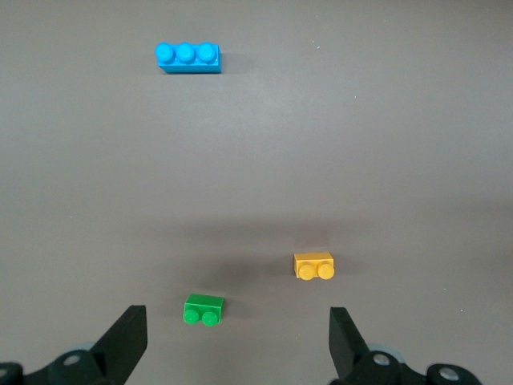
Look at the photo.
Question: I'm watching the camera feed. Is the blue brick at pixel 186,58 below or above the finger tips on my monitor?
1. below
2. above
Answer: 2

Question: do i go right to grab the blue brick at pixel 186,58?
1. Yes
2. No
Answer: 2

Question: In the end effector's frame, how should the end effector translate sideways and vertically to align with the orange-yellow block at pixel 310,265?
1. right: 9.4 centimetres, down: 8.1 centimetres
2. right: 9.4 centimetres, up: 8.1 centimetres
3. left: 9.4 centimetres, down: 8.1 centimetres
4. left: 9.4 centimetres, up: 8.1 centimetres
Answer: 1

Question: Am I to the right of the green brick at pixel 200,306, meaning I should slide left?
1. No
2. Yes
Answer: 2

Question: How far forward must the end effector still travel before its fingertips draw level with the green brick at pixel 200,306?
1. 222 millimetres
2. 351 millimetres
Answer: 2

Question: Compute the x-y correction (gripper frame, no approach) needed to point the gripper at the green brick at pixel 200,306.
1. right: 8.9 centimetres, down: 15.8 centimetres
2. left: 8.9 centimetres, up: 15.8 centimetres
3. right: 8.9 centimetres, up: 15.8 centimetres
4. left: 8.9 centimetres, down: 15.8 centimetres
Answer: 4

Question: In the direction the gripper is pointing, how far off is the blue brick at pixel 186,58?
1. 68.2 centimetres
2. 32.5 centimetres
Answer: 2

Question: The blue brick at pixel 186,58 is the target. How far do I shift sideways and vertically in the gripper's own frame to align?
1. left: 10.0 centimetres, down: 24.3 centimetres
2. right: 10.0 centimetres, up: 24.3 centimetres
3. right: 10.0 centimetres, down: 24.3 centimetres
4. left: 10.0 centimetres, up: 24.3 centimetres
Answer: 4

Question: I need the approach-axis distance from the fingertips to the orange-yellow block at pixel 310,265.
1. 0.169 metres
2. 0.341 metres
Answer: 2

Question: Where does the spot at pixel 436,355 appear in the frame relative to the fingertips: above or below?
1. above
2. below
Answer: 2

